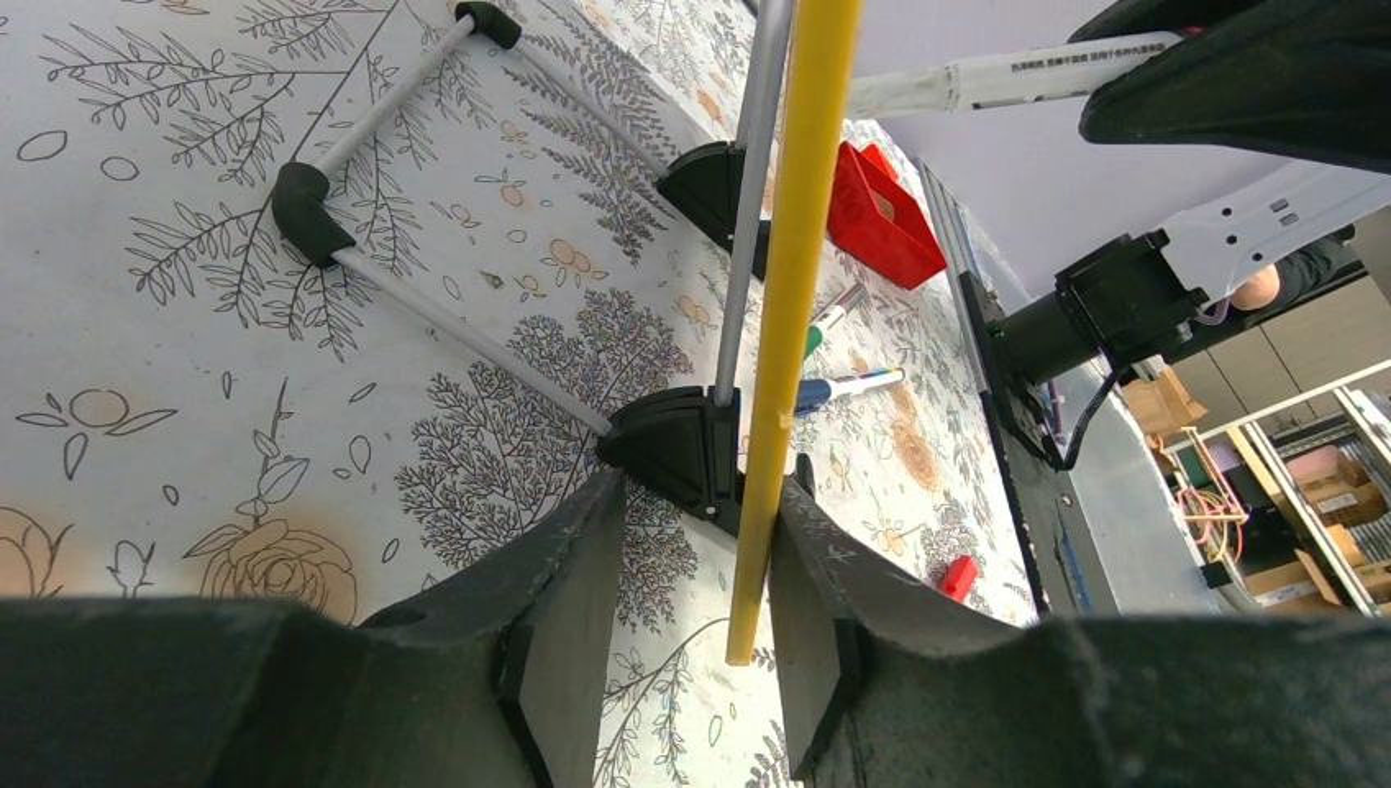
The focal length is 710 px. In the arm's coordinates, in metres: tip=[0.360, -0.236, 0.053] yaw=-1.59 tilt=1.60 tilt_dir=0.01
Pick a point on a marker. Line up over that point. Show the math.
Marker: pixel (819, 393)
Going straight down, the gripper lands at: (565, 568)
Error right in the picture ≈ 0.103 m
Error up in the picture ≈ 0.117 m
Picture right, in the arm's axes = (cos(yaw), sin(yaw)) = (cos(-1.59), sin(-1.59)) = (-0.019, -1.000)
Picture up, in the arm's axes = (-sin(yaw), cos(yaw)) = (1.000, -0.019)
Move = error right * picture right + error up * picture up = 0.103 * (-0.019, -1.000) + 0.117 * (1.000, -0.019) = (0.115, -0.105) m
Goal = tip + move = (0.360, -0.236) + (0.115, -0.105) = (0.475, -0.341) m
Length of the move = sqrt(0.115^2 + (-0.105)^2) = 0.156 m
Lined up already (within 0.02 m)? 0.156 >= 0.02, so no
